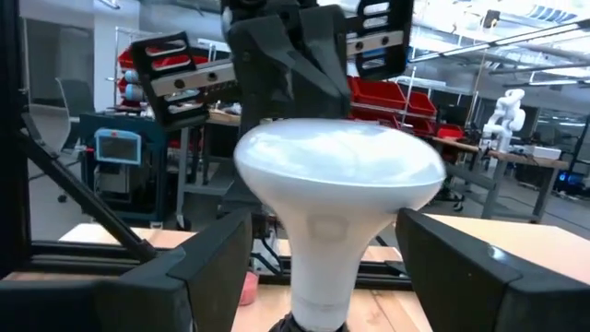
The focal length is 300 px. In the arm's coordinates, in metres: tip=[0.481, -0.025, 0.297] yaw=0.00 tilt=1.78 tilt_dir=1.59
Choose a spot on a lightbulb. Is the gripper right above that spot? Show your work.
Lightbulb: pixel (340, 184)
Spot straight below the gripper: (325, 217)
Error right in the picture ≈ 0.004 m
Error up in the picture ≈ 0.000 m
Picture right, in the arm's axes = (cos(yaw), sin(yaw)) = (cos(0.00), sin(0.00)) = (1.000, 0.000)
Picture up, in the arm's axes = (-sin(yaw), cos(yaw)) = (0.000, 1.000)
Move = error right × picture right + error up × picture up = 0.004 × (1.000, 0.000) + 0.000 × (0.000, 1.000) = (0.004, 0.000) m
New position = tip + move = (0.481, -0.025) + (0.004, 0.000) = (0.485, -0.025) m
Length of the move = √(0.004² + 0.000²) = 0.004 m
Lined up (within 0.02 m)? 0.004 < 0.02, so yes
